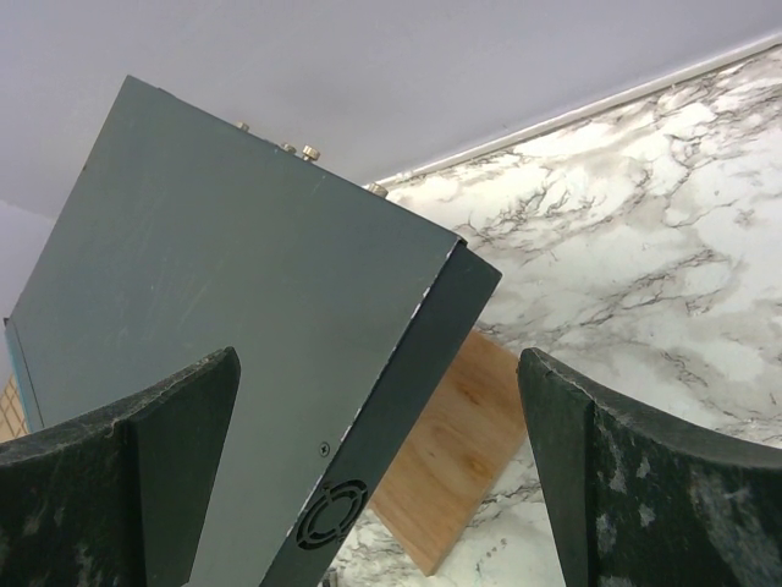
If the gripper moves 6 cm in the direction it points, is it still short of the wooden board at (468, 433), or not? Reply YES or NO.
YES
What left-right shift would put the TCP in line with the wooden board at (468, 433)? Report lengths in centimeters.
right 8.0
